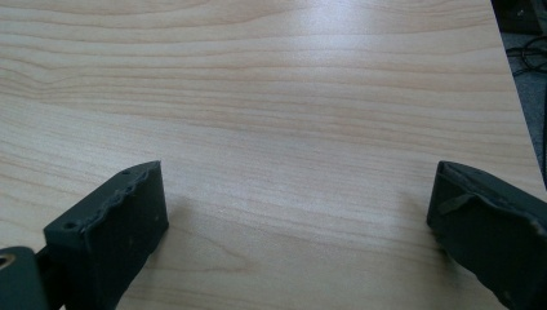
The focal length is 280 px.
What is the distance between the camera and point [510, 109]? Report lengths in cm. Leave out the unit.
12.0
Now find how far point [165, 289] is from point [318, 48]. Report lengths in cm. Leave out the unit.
12.0
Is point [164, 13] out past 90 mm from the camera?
Yes
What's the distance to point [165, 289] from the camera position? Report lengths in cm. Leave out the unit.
8.9
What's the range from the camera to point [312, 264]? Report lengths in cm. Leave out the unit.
9.3
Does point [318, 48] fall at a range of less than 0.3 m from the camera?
Yes
